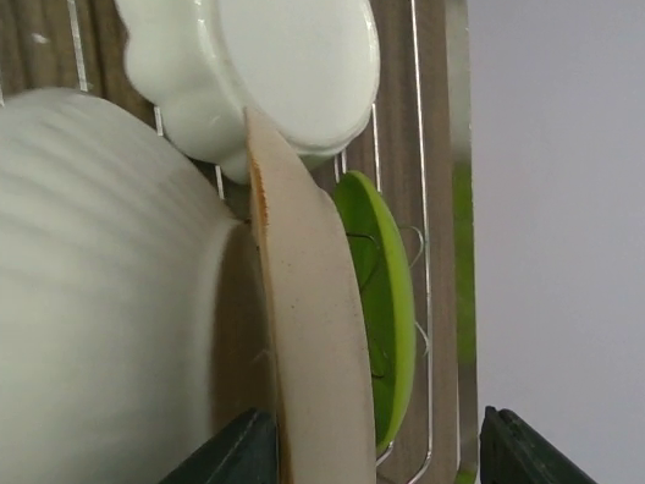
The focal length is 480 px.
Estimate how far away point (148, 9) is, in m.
0.183
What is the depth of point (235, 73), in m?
0.196
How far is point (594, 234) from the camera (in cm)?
43.3
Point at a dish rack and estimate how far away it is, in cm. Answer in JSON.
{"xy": [51, 27], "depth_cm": 20.4}
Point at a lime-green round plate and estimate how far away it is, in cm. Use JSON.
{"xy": [378, 249], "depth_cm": 22.3}
